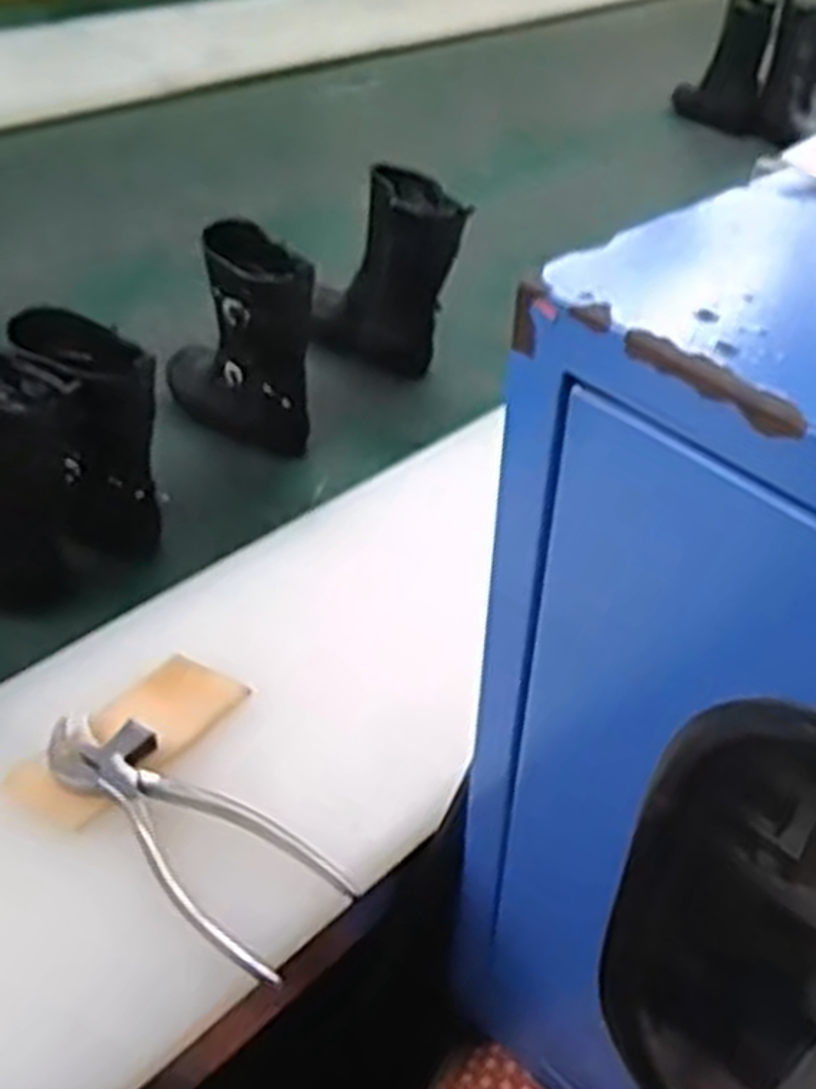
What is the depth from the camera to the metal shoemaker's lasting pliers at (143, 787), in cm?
56.2
